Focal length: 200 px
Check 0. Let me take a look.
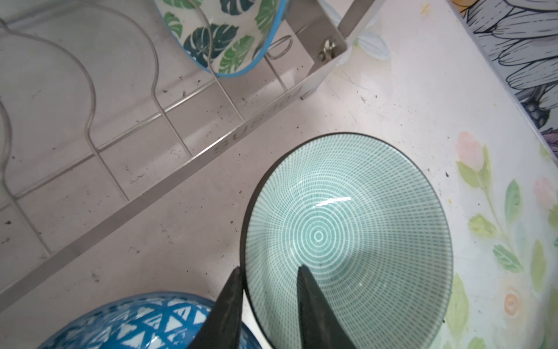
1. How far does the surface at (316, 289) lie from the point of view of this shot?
Maybe 0.077 meters.
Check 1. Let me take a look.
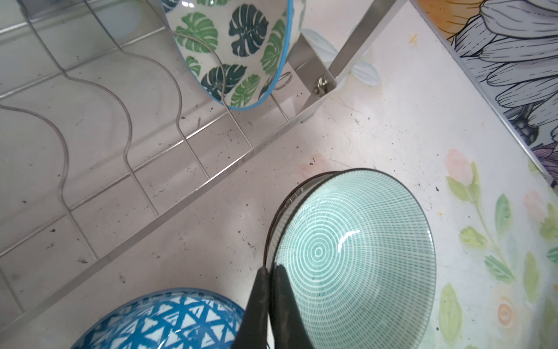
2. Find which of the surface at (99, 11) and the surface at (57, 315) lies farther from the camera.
The more distant is the surface at (99, 11).
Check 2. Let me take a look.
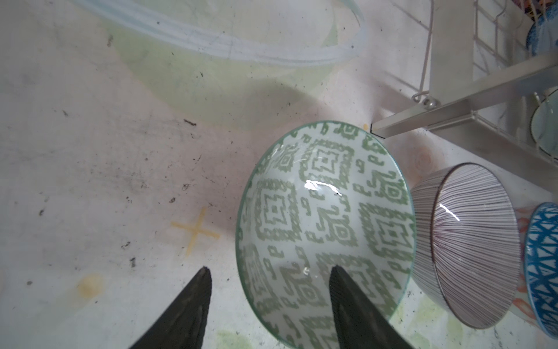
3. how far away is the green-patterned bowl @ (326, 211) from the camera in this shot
It's roughly 0.163 meters from the lens.
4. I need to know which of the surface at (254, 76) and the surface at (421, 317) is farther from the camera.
The surface at (421, 317), it's more distant.
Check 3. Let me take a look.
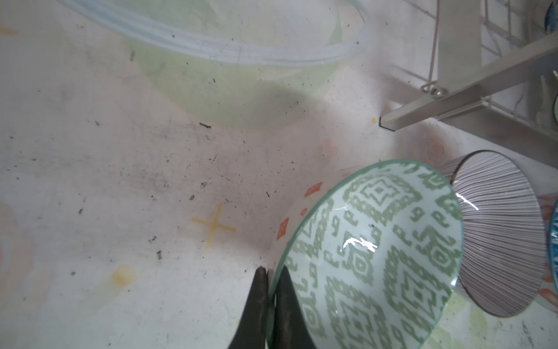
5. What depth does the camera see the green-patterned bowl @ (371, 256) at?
The depth is 0.132 meters.
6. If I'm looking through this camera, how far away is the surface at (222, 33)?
0.166 meters from the camera.
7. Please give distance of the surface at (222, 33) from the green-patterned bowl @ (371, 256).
~0.200 meters
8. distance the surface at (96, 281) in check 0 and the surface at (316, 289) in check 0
The distance is about 0.144 meters.
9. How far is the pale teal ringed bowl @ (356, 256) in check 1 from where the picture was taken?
Close to 0.144 meters.
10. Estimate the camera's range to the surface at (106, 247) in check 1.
About 0.151 meters.
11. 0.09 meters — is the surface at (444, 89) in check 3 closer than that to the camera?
No
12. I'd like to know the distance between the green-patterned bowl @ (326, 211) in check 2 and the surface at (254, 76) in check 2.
I get 0.121 meters.
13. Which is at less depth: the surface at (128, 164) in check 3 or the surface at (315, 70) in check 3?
The surface at (128, 164) in check 3 is closer to the camera.
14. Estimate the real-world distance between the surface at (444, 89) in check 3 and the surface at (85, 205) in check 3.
Roughly 0.262 meters in a straight line.
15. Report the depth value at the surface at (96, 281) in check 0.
I'd estimate 0.128 meters.
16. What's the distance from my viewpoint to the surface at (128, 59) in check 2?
The surface at (128, 59) in check 2 sits about 0.133 meters away.
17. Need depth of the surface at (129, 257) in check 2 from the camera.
Around 0.123 meters.
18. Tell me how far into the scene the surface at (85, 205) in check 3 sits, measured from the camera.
It's about 0.128 meters away.
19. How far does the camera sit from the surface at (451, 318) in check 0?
The surface at (451, 318) in check 0 sits about 0.192 meters away.
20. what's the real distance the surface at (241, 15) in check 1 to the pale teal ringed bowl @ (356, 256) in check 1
About 0.195 meters apart.
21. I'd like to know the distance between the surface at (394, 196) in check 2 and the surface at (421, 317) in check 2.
It's about 0.154 meters.
